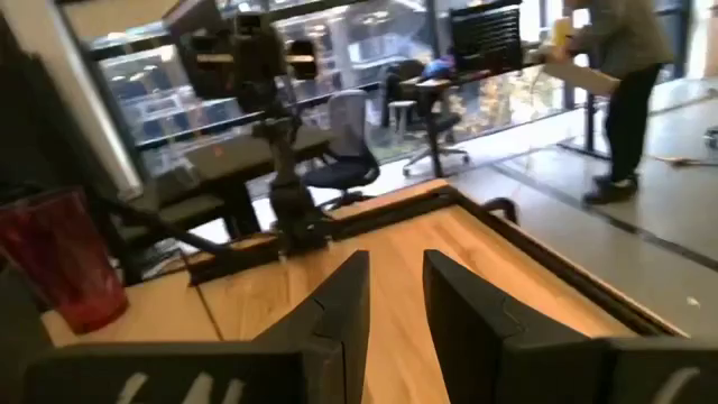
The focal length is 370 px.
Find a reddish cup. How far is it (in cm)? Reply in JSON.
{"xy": [56, 269], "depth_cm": 39.5}
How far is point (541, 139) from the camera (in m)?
3.870
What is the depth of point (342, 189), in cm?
304.0
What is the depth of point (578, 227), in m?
2.232
